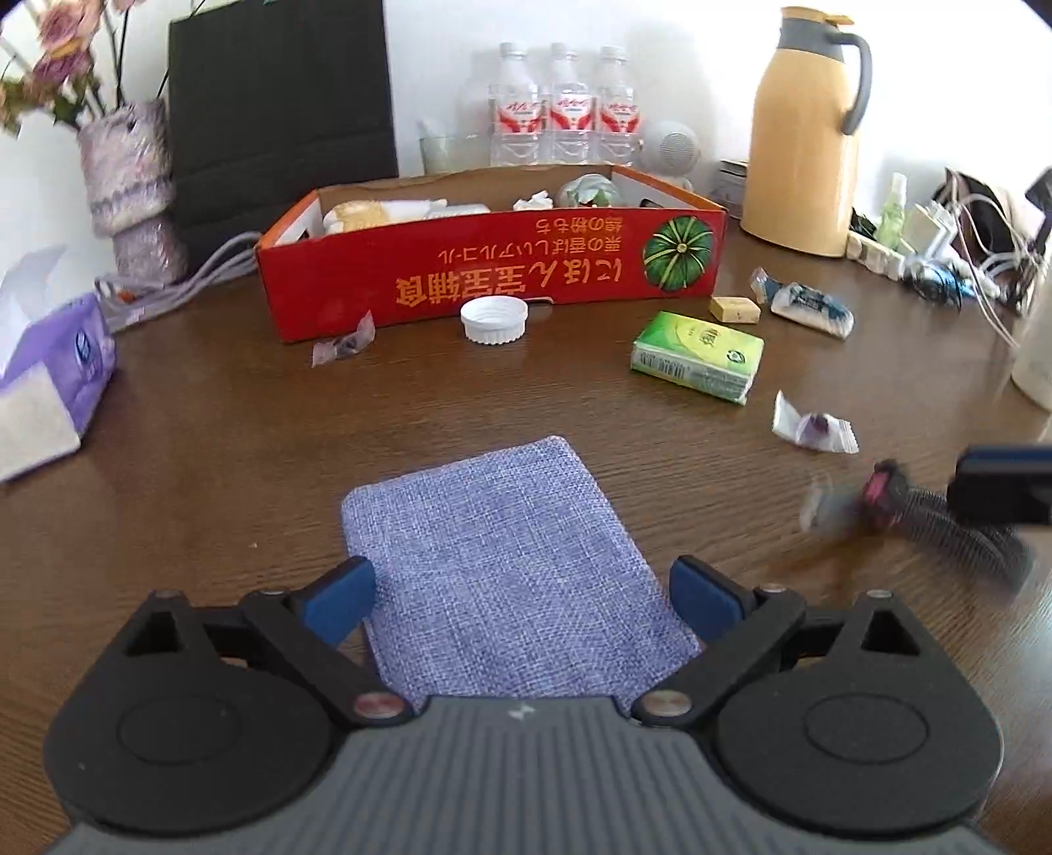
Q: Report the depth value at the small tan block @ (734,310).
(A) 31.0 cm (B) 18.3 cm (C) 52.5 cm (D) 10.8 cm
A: A
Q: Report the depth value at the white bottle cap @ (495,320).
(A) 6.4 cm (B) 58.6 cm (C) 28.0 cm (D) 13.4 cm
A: C
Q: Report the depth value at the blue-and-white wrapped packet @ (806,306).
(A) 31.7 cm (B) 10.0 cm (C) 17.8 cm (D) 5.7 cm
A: A
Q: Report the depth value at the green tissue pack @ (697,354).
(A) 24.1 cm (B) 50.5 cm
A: A
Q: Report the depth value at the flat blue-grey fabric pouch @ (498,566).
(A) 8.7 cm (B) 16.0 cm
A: B
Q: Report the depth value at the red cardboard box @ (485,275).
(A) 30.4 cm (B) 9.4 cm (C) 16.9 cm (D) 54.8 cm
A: A
